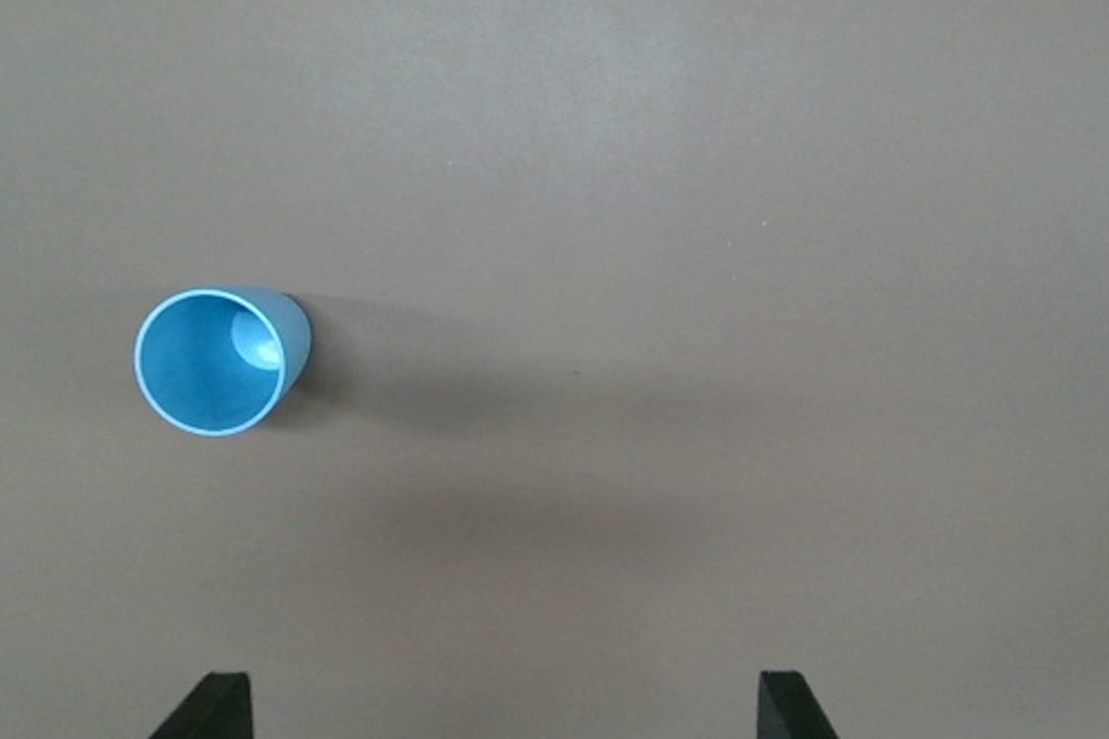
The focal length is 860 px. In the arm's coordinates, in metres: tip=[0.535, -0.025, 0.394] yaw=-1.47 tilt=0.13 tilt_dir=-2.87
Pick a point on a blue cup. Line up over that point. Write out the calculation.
Blue cup: at (218, 355)
Going straight down, the gripper lands at: (532, 326)
Error right in the picture ~ -0.196 m
Error up in the picture ~ -0.010 m
Picture right, in the arm's axes = (cos(yaw), sin(yaw)) = (cos(-1.47), sin(-1.47)) = (0.101, -0.995)
Picture up, in the arm's axes = (-sin(yaw), cos(yaw)) = (0.995, 0.101)
Move = error right * picture right + error up * picture up = -0.196 * (0.101, -0.995) + (-0.010) * (0.995, 0.101) = (-0.030, 0.194) m
Target = tip + move = (0.535, -0.025) + (-0.030, 0.194) = (0.505, 0.169) m
Length of the move = sqrt((-0.030)**2 + 0.194**2) = 0.196 m
Already lined up (within 0.02 m)? 0.196 >= 0.02, so no
